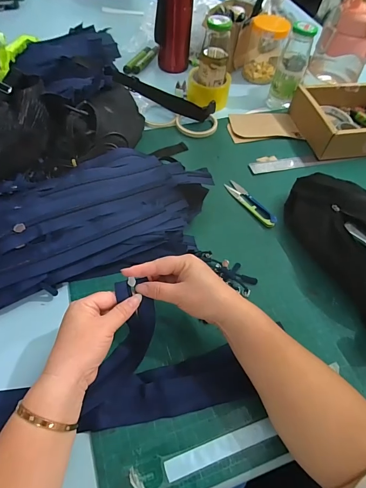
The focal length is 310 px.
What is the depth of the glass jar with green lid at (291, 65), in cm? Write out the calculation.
Opposite edges: (306, 22), (277, 110)
Physical span ≈ 20.2 cm
Span in the image = sqrt((306 - 277)^2 + (110 - 22)^2) = 93 px
Depth = focal length * physical span / span in the image = 310 * 20.2 / 93 = 67.3 cm
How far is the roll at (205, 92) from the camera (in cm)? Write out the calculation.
Opposite edges: (186, 85), (228, 93)
Physical span ≈ 9.8 cm
Span in the image = sqrt((228 - 186)^2 + (93 - 85)^2) = 43 px
Depth = focal length * physical span / span in the image = 310 * 9.8 / 43 = 70.7 cm
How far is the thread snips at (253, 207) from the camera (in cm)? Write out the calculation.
Opposite edges: (225, 183), (272, 227)
Physical span ≈ 11.6 cm
Span in the image = sqrt((272 - 225)^2 + (227 - 183)^2) = 64 px
Depth = focal length * physical span / span in the image = 310 * 11.6 / 64 = 56.2 cm
